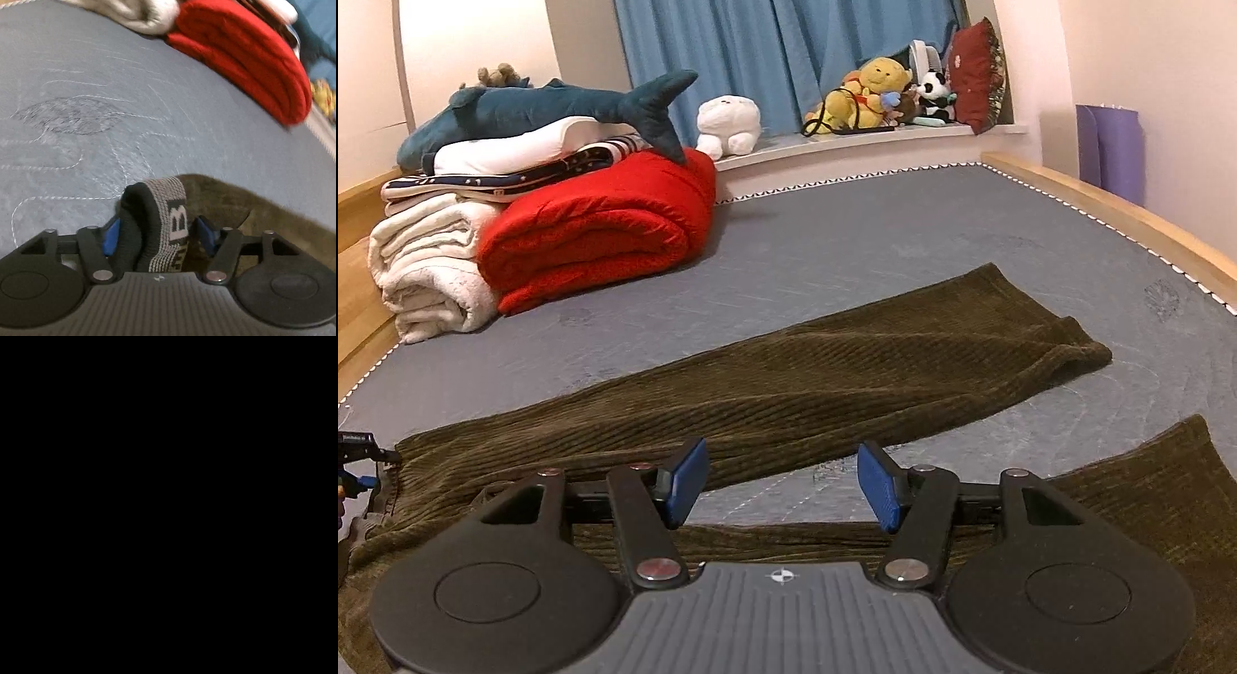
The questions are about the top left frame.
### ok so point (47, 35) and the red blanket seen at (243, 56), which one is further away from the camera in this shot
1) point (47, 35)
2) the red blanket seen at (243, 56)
2) the red blanket seen at (243, 56)

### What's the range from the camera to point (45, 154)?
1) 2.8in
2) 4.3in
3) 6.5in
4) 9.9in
3) 6.5in

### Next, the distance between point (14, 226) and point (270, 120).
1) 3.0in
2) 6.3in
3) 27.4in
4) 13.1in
3) 27.4in

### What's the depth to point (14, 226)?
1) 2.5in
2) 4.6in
2) 4.6in

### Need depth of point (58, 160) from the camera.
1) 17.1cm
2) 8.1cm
1) 17.1cm

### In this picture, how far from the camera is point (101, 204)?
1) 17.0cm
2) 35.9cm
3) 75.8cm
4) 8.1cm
1) 17.0cm

